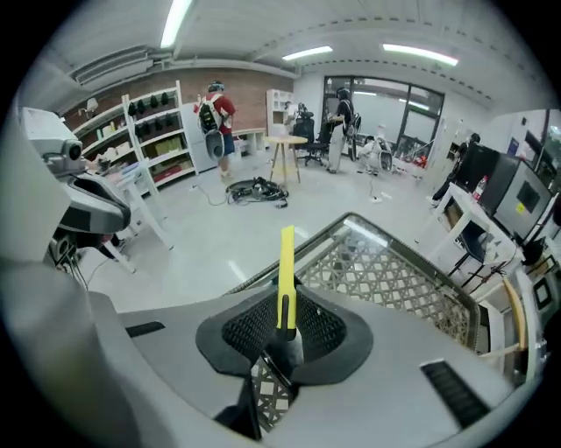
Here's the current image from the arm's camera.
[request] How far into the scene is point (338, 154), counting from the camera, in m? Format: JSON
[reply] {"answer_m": 2.262}
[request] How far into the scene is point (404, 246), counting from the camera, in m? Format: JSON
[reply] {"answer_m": 0.338}
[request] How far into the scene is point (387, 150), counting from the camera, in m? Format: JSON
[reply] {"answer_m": 2.011}
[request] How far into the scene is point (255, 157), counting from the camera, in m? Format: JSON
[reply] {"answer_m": 3.255}
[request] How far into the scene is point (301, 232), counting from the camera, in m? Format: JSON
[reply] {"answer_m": 1.293}
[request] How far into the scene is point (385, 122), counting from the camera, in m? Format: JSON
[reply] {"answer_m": 2.561}
